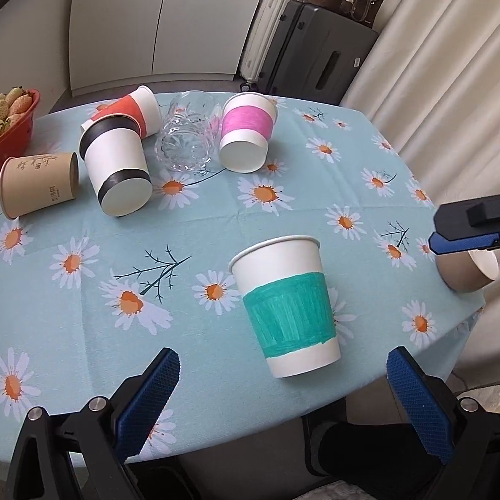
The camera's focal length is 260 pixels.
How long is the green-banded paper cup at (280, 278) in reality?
9.1 centimetres
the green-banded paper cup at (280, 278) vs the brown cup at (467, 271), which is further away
the brown cup
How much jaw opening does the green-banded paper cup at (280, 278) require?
5.8 centimetres
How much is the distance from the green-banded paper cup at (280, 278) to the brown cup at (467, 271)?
26.5 centimetres
